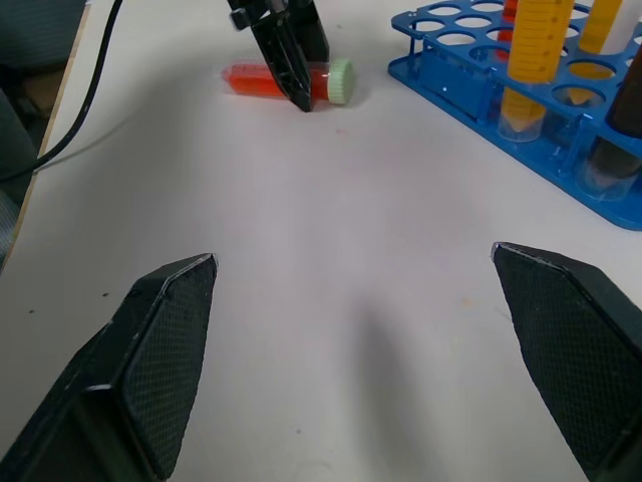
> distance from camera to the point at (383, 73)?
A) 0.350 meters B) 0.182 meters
A)
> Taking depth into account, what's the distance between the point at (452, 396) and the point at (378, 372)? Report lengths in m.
0.030 meters
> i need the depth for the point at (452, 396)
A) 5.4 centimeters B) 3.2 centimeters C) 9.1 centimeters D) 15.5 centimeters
D)
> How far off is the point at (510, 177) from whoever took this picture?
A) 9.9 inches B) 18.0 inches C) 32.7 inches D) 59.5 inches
A)
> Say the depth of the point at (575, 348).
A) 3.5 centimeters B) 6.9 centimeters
B)
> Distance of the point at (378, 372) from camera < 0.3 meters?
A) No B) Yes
B)
